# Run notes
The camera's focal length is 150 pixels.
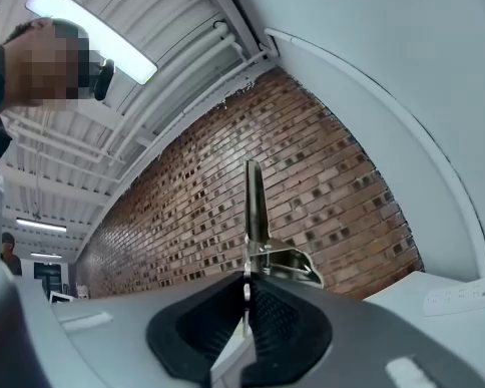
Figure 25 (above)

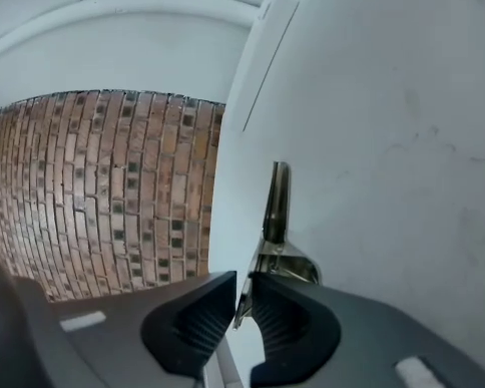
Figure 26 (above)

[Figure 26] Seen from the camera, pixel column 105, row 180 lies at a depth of 465mm.
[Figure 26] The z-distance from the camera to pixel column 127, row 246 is 516mm.
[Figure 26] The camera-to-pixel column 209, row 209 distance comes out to 604mm.
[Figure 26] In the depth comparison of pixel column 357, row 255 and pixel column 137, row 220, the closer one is pixel column 357, row 255.
